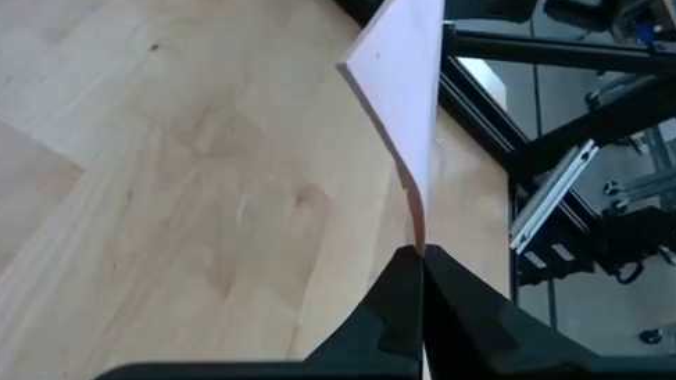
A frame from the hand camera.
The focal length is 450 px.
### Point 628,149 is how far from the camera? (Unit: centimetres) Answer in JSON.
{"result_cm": 418.9}

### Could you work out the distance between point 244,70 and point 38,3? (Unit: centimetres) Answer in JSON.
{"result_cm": 12.1}

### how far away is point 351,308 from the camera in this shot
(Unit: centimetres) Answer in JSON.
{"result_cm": 30.7}

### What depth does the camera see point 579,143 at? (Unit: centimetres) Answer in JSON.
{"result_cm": 49.1}

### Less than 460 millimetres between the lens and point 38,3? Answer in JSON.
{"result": true}

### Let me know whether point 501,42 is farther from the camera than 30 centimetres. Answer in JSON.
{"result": true}

